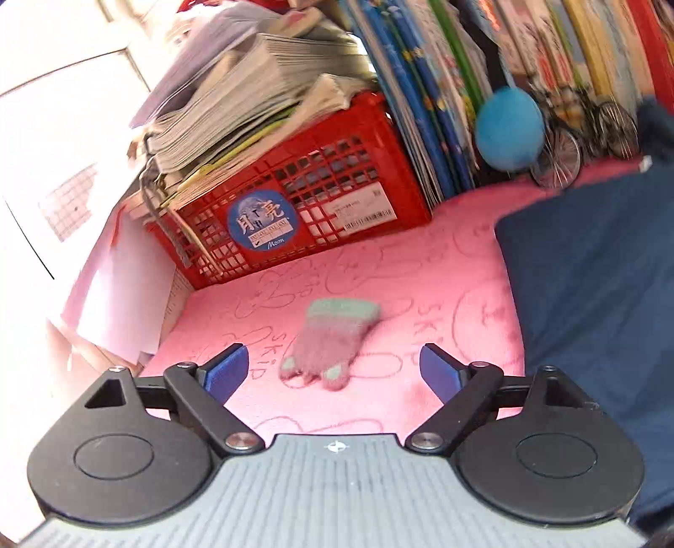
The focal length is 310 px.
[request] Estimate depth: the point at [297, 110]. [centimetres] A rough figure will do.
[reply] 20 cm
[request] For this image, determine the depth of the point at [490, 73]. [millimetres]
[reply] 221 mm
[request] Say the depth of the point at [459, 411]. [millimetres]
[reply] 69 mm
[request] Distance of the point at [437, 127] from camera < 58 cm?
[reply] yep
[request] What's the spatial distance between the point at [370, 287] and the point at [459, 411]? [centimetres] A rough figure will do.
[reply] 19 cm
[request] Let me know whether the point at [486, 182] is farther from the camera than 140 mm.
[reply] yep
